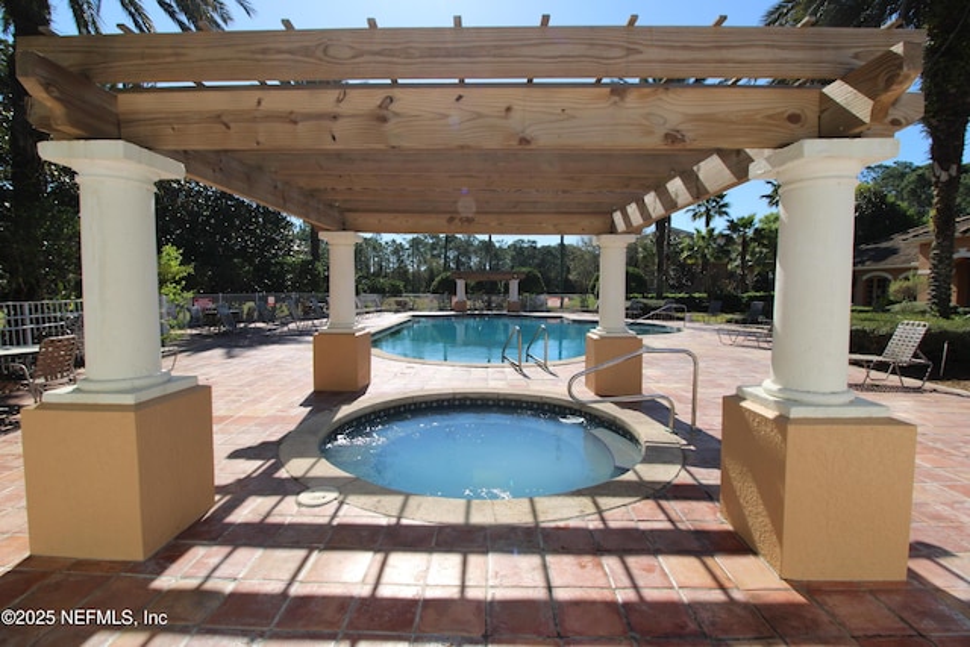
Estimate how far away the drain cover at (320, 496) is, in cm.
378.7
